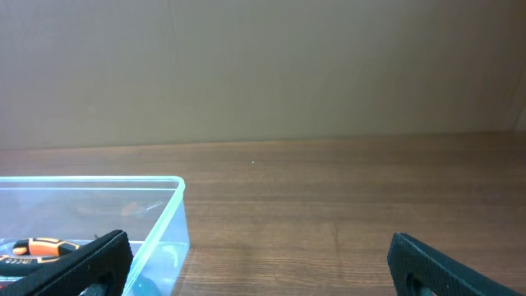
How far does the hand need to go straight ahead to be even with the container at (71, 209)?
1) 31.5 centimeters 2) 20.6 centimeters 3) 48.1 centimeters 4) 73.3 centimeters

2

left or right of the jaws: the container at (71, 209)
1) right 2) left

2

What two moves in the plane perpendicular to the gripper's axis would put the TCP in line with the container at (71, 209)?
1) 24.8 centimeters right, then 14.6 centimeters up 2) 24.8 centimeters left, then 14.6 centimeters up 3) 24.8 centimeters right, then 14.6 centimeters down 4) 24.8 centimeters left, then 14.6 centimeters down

4

